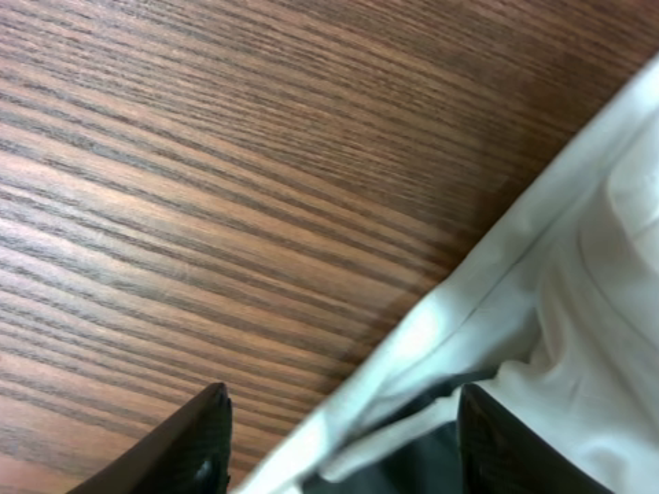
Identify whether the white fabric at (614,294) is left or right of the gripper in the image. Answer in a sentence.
Horizontally, the white fabric is offset from the gripper to the right.
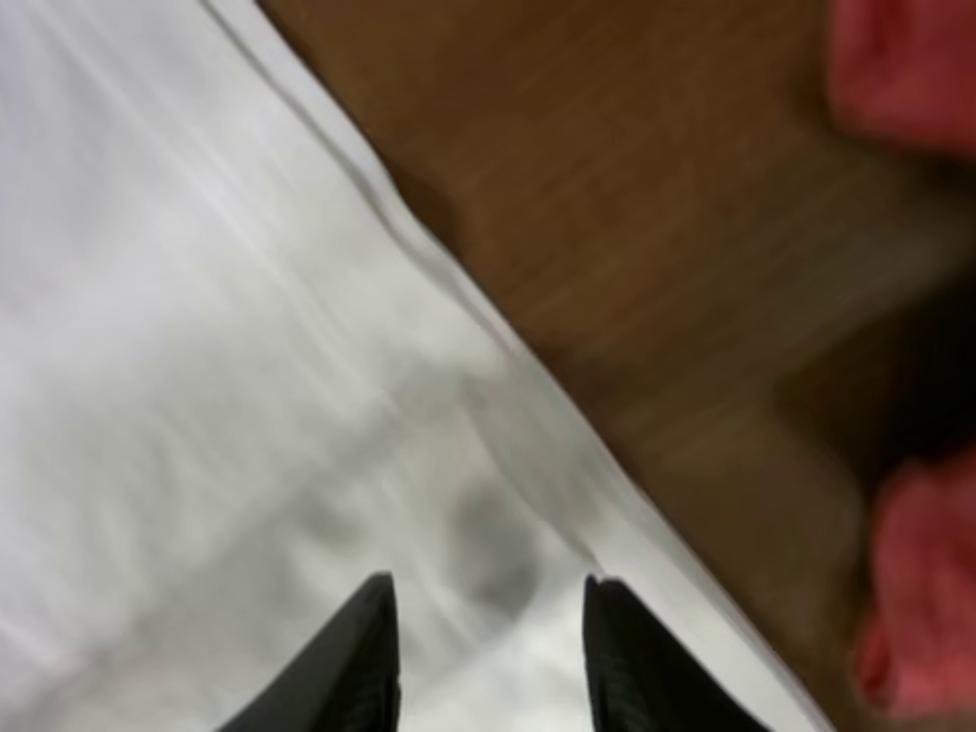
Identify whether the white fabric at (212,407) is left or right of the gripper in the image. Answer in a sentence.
Horizontally, the white fabric is offset from the gripper to the left.
